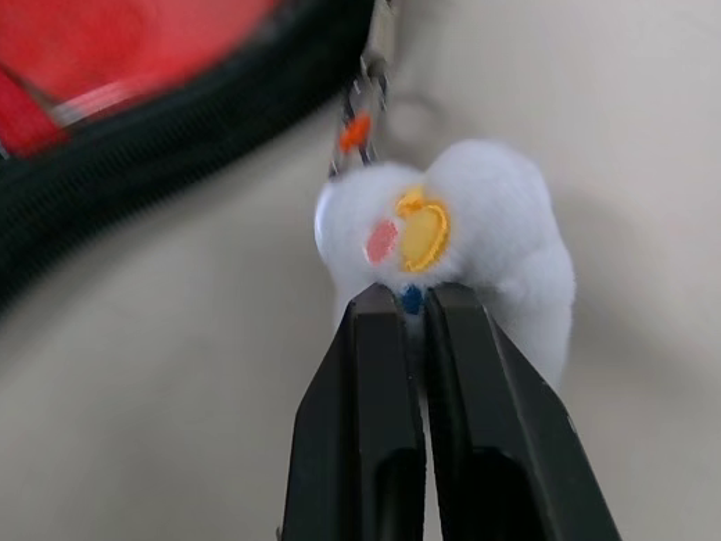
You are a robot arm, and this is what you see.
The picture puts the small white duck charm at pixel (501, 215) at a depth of 3.6 in.
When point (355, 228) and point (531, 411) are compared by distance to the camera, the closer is point (531, 411).
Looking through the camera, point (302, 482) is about 2.4 in away.
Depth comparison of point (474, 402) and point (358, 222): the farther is point (358, 222).
